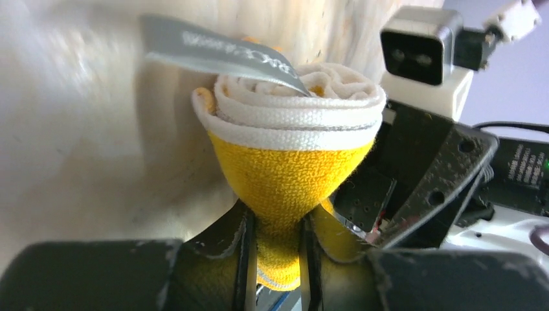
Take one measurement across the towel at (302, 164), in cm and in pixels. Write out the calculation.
True span ≈ 5.2 cm
Endpoints: (234, 190), (374, 138)
Span in the image = √((374 - 234)² + (190 - 138)²) = 149 px
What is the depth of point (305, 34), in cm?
15.8
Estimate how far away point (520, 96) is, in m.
0.62
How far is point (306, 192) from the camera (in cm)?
9.5
